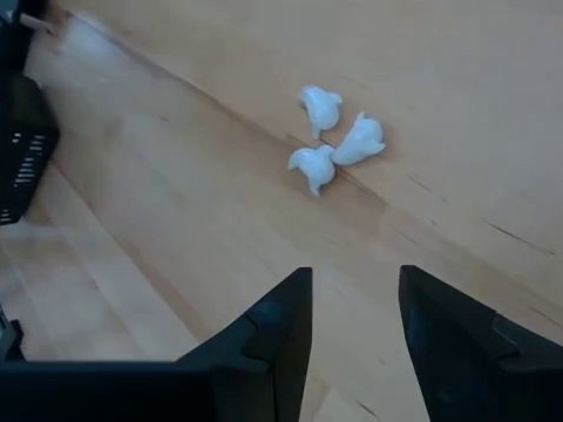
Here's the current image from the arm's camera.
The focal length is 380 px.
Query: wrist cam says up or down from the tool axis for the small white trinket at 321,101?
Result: up
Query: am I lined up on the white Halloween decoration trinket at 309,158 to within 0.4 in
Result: no
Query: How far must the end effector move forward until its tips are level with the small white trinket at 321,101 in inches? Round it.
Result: 4
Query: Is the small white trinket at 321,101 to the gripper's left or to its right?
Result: left
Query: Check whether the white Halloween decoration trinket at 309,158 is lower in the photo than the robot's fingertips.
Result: no
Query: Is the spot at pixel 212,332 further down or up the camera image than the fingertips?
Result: down
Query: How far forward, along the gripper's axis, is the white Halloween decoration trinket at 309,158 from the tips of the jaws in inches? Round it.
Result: 3
